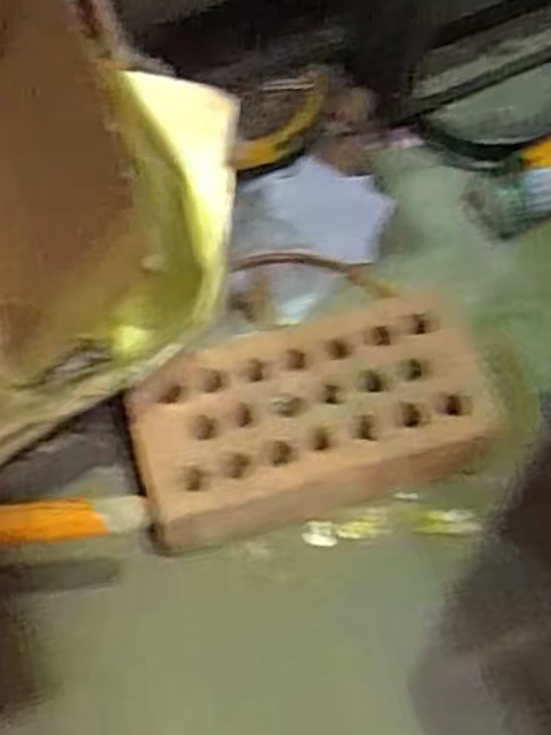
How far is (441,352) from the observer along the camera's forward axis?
657mm

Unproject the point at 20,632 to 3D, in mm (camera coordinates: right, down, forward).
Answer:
(-171, 176, 663)

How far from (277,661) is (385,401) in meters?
0.187

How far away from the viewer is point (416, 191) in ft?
3.159

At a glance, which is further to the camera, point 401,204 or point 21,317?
point 401,204

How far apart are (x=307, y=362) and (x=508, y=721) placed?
262 mm

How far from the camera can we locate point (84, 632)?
668mm

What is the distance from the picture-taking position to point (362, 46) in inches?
36.99

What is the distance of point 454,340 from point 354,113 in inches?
15.76

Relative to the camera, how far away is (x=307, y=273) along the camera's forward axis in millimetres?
918

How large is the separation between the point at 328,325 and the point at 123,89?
22.4cm

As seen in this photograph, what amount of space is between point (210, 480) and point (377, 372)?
13.3 cm

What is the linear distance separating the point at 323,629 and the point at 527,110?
551mm

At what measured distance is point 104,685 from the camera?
0.655m

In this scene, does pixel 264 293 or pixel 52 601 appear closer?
pixel 52 601

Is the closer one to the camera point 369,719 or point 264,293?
point 369,719

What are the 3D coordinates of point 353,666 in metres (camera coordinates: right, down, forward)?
(0.051, 0.196, 0.661)

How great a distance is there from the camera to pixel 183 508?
24.41 inches

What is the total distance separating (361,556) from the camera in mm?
686

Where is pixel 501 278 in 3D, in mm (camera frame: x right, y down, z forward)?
(217, -86, 927)

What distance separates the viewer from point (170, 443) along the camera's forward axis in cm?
63.6

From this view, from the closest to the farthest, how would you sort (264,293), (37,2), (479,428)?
1. (479,428)
2. (37,2)
3. (264,293)

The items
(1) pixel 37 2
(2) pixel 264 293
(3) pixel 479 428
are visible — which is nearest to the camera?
(3) pixel 479 428
